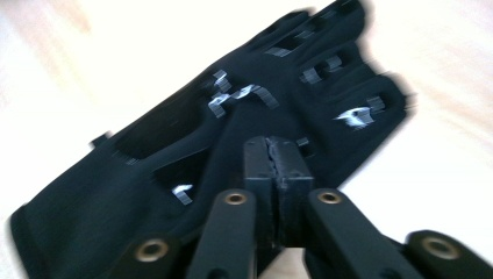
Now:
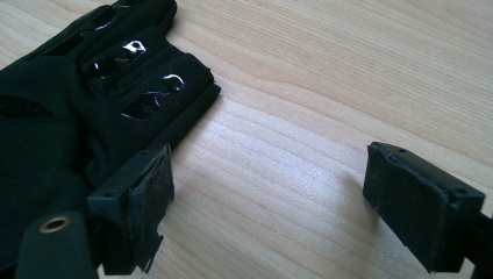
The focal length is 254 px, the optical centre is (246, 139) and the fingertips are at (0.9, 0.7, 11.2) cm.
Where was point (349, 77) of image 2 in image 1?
out of view
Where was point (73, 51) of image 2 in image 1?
[293, 51]
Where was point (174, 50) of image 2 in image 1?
[370, 70]
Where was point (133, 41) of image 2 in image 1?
[339, 51]
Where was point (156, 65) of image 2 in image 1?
[359, 81]
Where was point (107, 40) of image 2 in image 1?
[318, 46]
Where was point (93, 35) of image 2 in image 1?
[309, 39]
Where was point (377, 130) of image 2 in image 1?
out of view
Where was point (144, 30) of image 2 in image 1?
[347, 42]
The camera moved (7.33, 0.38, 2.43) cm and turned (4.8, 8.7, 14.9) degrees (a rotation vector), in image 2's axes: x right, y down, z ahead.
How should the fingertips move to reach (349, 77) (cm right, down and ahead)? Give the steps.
In image 1: out of view, so can't triangulate
Depth ≈ 13.4 cm
Right of the camera = (x - centre x) × depth / focal length = (349 - 246) × 13.4 / 254 = 5.4 cm
Down from the camera = (y - centre y) × depth / focal length = (77 - 139) × 13.4 / 254 = -3.3 cm
Offset = (right, down, depth) - fingertips = (5.4, -3.3, 13.4) - (0.9, 0.7, 11.2) = (4.5, -4.0, 2.2) cm
Would the fingertips close on that exact spot? no
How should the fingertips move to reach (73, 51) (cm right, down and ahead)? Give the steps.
In image 1: (293, 51)
Lens distortion: small
With the camera's turn undone = (293, 51) rotated by (-4.8, -8.7, -14.9) degrees = (233, 71)
Shift in x = 233 - 73 = 160 px
Pixels from centre = 233 - 246 = -13 px
Depth = (focal length × move right - pixels from centre × move ahead) / shift = (254 × 7.33 - (-13) × 2.43) / 160 = (1861.82 - (-31.59)) / 160 = 1893.41 / 160 = 11.8 cm
Right of the camera = (x - centre x) × depth / focal length = (73 - 246) × 11.8 / 254 = -8.0 cm
Down from the camera = (y - centre y) × depth / focal length = (51 - 139) × 11.8 / 254 = -4.1 cm
Offset = (right, down, depth) - fingertips = (-8.0, -4.1, 11.8) - (0.9, 0.7, 11.2) = (-8.9, -4.8, 0.6) cm
Would the fingertips close on that exact spot? no
